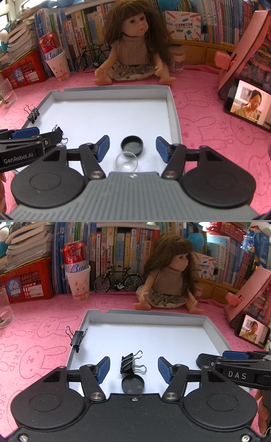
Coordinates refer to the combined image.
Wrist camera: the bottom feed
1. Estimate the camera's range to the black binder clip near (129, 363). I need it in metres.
The black binder clip near (129, 363) sits 0.188 metres from the camera.
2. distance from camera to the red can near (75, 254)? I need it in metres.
The z-distance from the camera to the red can near (75, 254) is 0.268 metres.
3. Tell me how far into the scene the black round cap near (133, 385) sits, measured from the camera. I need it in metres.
The black round cap near (133, 385) sits 0.173 metres from the camera.
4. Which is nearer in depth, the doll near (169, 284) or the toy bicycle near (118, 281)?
Between the doll near (169, 284) and the toy bicycle near (118, 281), the one more in the foreground is the doll.
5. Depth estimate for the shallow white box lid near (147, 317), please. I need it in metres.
The distance from the camera to the shallow white box lid near (147, 317) comes out to 0.289 metres.
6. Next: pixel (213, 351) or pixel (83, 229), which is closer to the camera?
Measured from the camera, the closer of pixel (213, 351) and pixel (83, 229) is pixel (213, 351).
